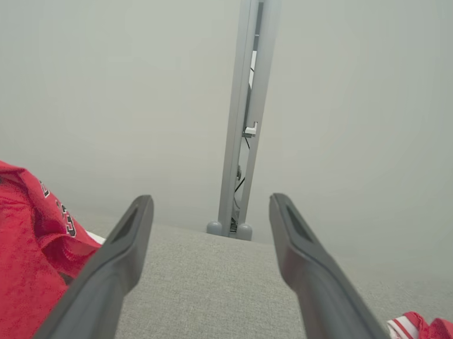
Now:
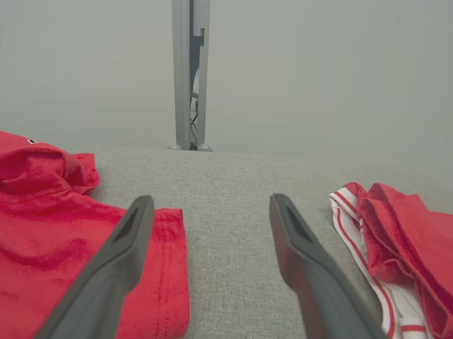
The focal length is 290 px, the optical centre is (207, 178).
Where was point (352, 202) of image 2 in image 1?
[413, 335]
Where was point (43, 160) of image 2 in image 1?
hidden
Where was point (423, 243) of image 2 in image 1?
out of view
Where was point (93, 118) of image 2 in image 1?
[143, 189]
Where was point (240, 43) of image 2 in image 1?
[289, 136]
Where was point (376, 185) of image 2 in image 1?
[438, 320]
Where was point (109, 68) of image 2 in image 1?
[166, 147]
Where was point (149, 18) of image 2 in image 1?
[208, 109]
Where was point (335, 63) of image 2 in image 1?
[381, 161]
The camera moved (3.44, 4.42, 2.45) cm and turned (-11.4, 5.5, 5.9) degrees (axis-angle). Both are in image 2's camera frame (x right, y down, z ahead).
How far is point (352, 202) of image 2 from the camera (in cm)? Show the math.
In image 1: (413, 335)
Lens distortion: too large to triangulate
Estimated depth ≈ 26.8 cm
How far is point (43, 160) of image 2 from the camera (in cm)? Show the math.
In image 1: hidden, so can't triangulate
Estimated depth ≈ 23.5 cm
